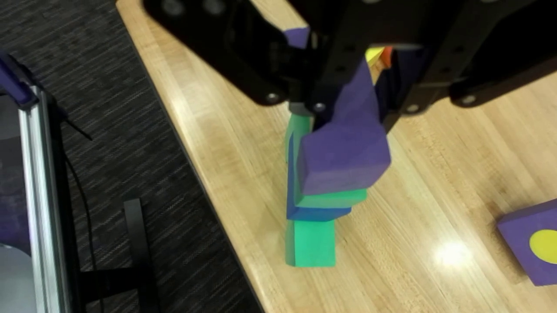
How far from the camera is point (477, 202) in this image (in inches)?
12.75

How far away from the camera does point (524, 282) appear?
0.998 ft

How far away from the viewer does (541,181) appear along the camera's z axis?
0.331 m

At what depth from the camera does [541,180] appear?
1.086 feet

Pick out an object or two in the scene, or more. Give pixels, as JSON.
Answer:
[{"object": "purple block", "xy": [346, 156]}]

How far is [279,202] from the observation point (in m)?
0.315
